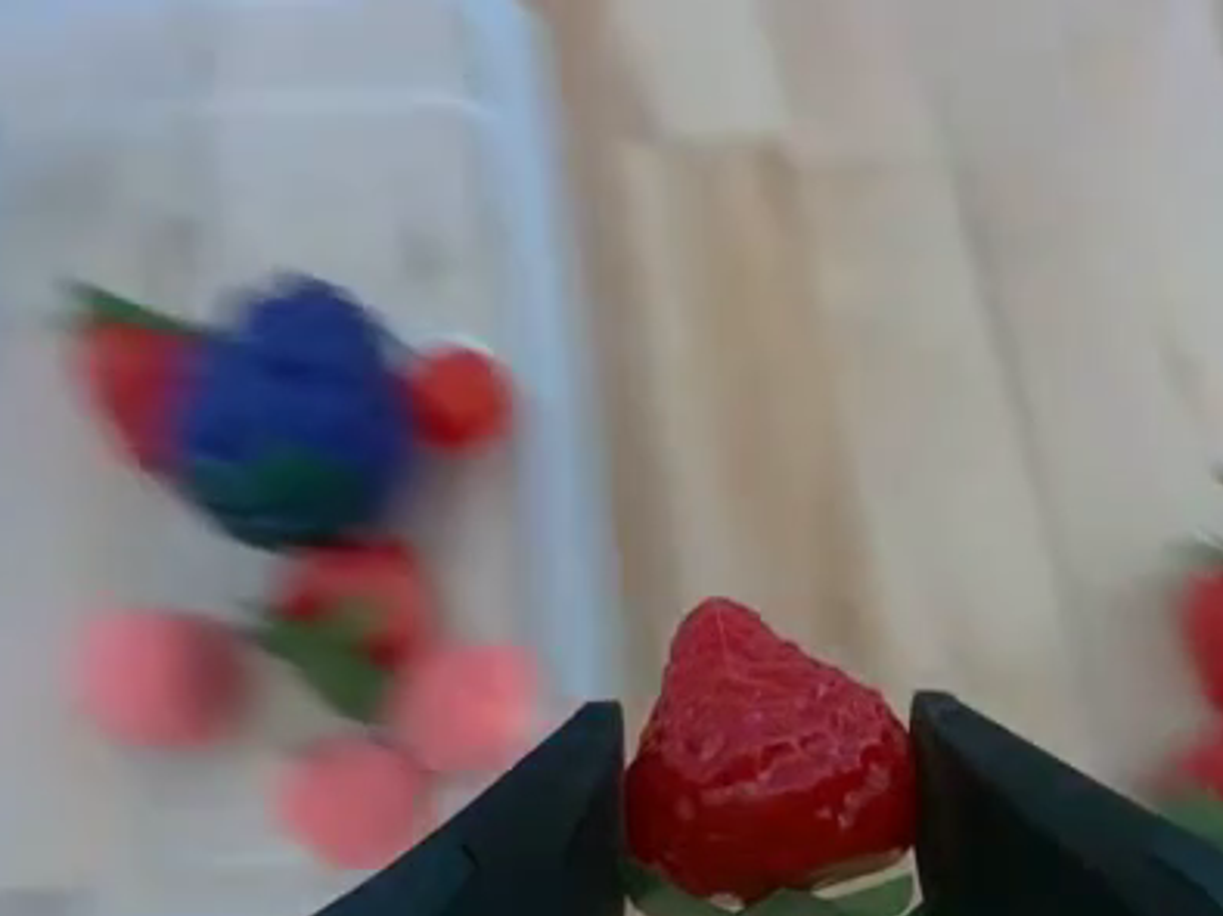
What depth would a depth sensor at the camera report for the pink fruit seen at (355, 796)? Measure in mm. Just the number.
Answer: 197
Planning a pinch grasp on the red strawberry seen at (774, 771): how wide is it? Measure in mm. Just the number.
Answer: 28
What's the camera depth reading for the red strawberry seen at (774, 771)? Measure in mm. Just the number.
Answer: 95
